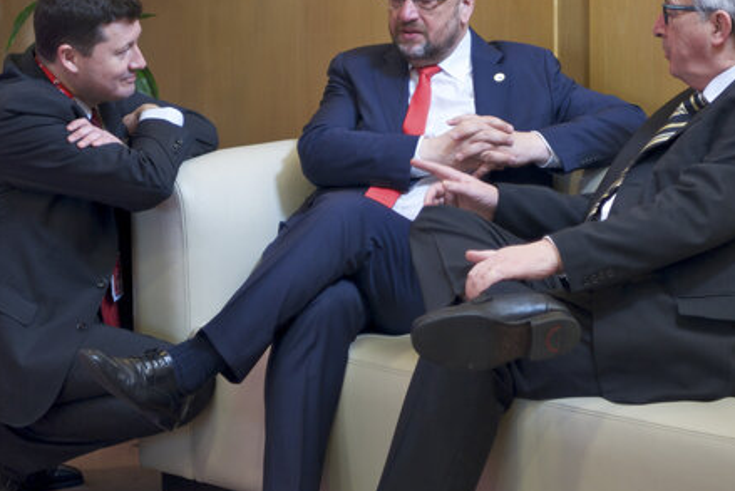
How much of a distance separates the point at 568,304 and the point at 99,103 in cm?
124

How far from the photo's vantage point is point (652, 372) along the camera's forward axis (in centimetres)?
239

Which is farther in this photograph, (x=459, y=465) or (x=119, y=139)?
(x=119, y=139)

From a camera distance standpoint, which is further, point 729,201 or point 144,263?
point 144,263

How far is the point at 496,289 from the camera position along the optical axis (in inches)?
94.5

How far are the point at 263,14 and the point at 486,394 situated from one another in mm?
2047

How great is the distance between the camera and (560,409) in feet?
7.95

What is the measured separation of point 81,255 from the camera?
3087mm

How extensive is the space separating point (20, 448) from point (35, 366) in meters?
0.23

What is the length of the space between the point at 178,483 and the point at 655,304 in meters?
1.30

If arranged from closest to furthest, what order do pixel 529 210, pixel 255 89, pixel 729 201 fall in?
pixel 729 201 < pixel 529 210 < pixel 255 89

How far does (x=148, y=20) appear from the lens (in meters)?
4.59

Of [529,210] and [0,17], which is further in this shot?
[0,17]

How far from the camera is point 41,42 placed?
3062mm

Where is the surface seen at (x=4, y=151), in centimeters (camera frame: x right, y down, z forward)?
(-77, -20, 298)

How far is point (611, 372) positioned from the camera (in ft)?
7.90

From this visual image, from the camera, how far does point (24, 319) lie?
2.97m

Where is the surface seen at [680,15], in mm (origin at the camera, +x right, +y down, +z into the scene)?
(571, -419, 2598)

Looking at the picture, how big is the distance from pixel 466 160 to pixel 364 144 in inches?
9.1

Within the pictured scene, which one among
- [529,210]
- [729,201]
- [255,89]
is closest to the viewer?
[729,201]

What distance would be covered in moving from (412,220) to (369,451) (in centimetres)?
50

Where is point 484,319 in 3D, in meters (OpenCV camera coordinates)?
(0.18, 0.12, 2.22)

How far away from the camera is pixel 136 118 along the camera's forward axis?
3.22 m
